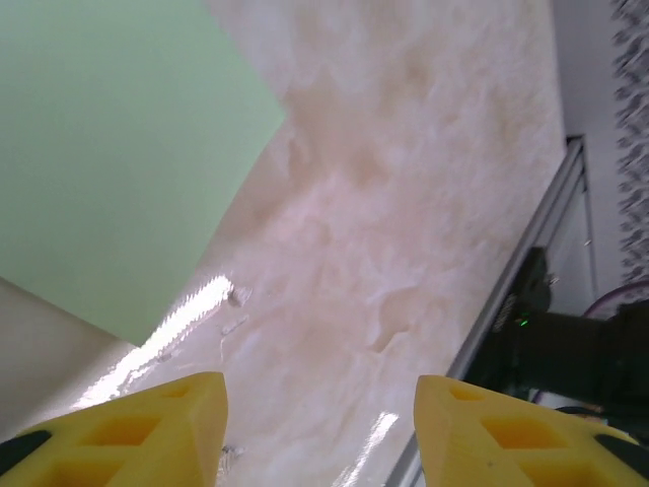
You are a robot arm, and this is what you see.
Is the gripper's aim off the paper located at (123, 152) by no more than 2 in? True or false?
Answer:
false
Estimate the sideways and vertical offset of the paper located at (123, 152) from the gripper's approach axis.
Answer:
2.1 in left / 1.9 in up
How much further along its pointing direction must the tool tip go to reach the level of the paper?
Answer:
1.5 in
